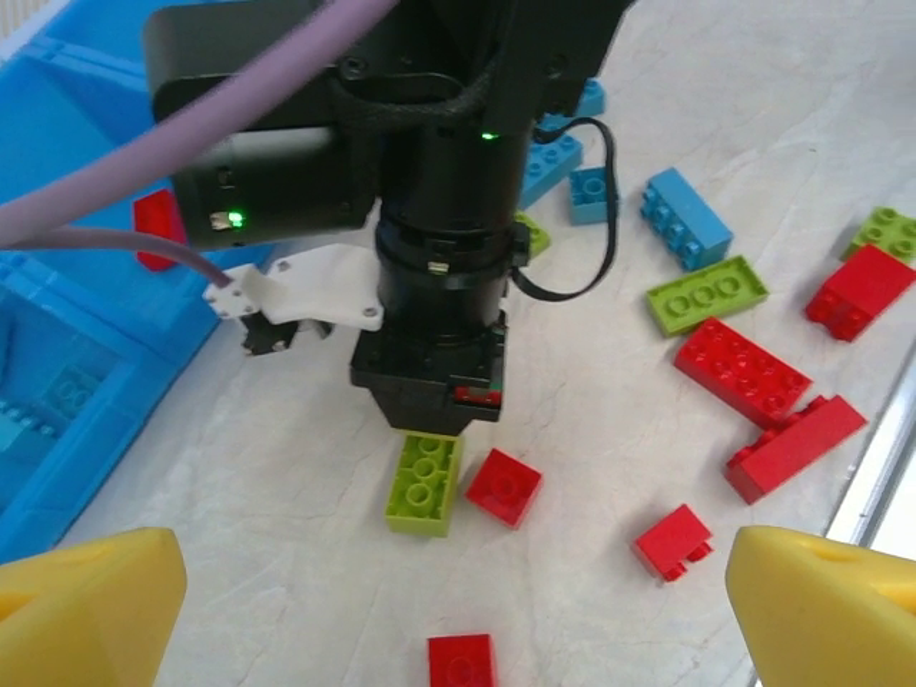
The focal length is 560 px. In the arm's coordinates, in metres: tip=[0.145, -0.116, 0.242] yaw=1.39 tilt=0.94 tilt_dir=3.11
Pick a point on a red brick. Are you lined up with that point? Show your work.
Red brick: pixel (504, 487)
Where the gripper would land if it went straight down: (539, 606)
Gap right in the image ≈ -0.013 m
Gap up in the image ≈ 0.058 m
Image right, in the arm's axes = (cos(yaw), sin(yaw)) = (cos(1.39), sin(1.39)) = (0.180, 0.984)
Image up, in the arm's axes = (-sin(yaw), cos(yaw)) = (-0.984, 0.180)
Move = gap right × image right + gap up × image up = -0.013 × (0.180, 0.984) + 0.058 × (-0.984, 0.180) = (-0.059, -0.002) m
New position = tip + move = (0.145, -0.116) + (-0.059, -0.002) = (0.086, -0.118) m
Length of the move = √((-0.059)² + (-0.002)²) = 0.059 m
Lined up (within 0.02 m)? 0.059 ≥ 0.02, so no
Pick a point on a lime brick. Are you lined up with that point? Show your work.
Lime brick: pixel (425, 484)
Where the gripper would land if it went straight down: (539, 606)
Gap right in the image ≈ -0.054 m
Gap up in the image ≈ 0.060 m
Image right, in the arm's axes = (cos(yaw), sin(yaw)) = (cos(1.39), sin(1.39)) = (0.180, 0.984)
Image up, in the arm's axes = (-sin(yaw), cos(yaw)) = (-0.984, 0.180)
Move = gap right × image right + gap up × image up = -0.054 × (0.180, 0.984) + 0.060 × (-0.984, 0.180) = (-0.069, -0.042) m
New position = tip + move = (0.145, -0.116) + (-0.069, -0.042) = (0.076, -0.158) m
Length of the move = √((-0.069)² + (-0.042)²) = 0.081 m
Lined up (within 0.02 m)? 0.081 ≥ 0.02, so no
